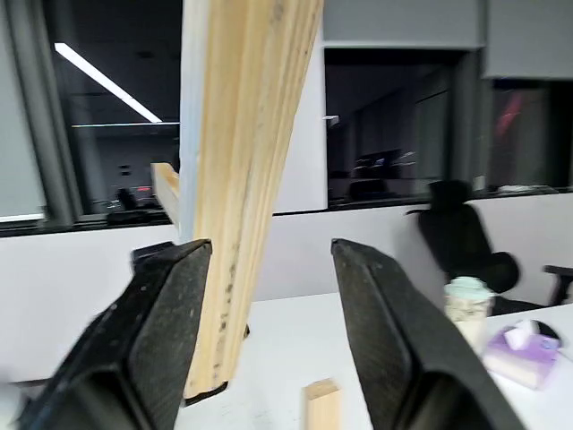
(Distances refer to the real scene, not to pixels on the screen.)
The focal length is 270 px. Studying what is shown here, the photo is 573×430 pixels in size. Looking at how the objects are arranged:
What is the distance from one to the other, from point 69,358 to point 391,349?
0.212ft

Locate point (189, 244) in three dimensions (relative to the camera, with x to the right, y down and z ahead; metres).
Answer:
(-0.031, 0.004, 0.094)

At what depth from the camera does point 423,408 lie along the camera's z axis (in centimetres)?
5.5

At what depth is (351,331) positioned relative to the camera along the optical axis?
0.082 metres

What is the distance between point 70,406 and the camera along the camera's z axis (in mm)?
46

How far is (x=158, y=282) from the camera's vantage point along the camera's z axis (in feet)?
0.220

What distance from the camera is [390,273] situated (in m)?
0.070

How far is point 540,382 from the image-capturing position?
519mm

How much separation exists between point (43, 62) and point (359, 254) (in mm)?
1889

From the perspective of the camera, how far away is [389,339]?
2.32 inches

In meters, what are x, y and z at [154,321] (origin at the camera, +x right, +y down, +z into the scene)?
(-0.028, 0.020, 0.061)

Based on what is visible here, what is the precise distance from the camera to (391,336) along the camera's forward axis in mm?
58

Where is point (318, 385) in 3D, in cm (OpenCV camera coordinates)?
(4.0, 15.8, 27.8)

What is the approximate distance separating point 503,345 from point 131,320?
2.458 ft

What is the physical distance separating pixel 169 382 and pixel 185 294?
0.022 meters

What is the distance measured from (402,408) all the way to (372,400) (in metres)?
0.013

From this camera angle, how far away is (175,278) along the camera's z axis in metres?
0.072

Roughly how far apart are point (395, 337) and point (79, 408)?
6.1 cm
